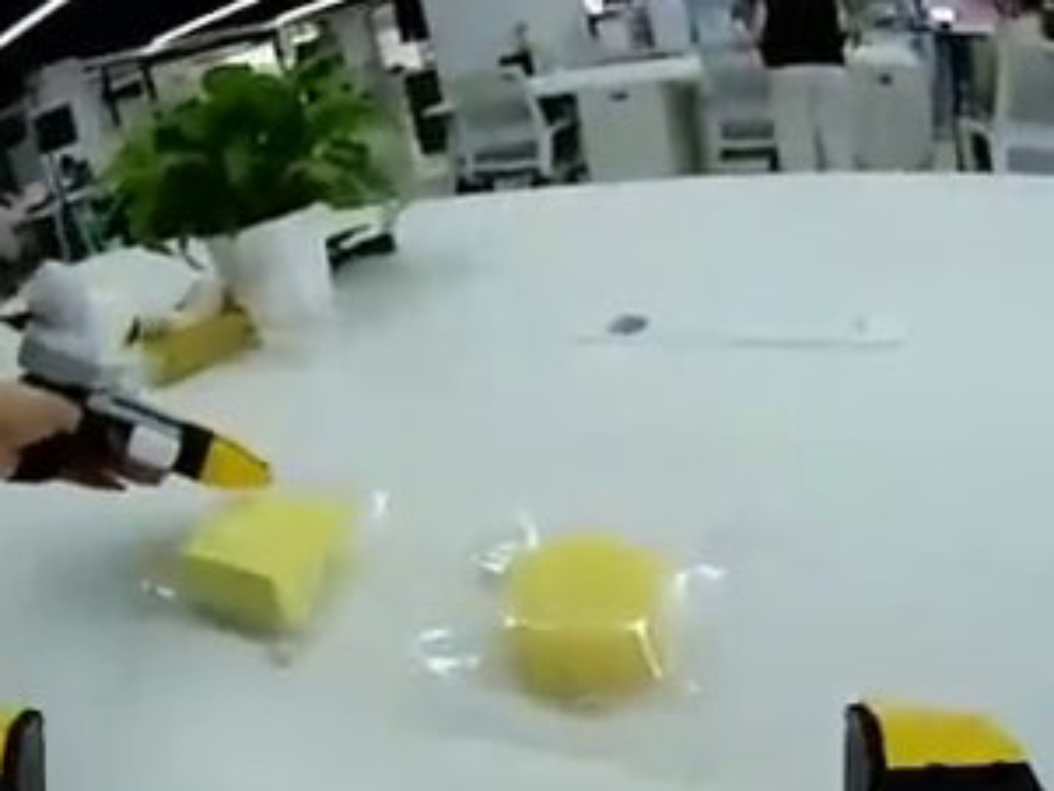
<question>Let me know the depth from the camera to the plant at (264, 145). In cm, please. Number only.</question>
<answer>80</answer>
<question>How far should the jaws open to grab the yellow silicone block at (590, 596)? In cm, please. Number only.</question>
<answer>7</answer>
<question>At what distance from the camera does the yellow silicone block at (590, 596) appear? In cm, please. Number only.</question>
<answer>32</answer>
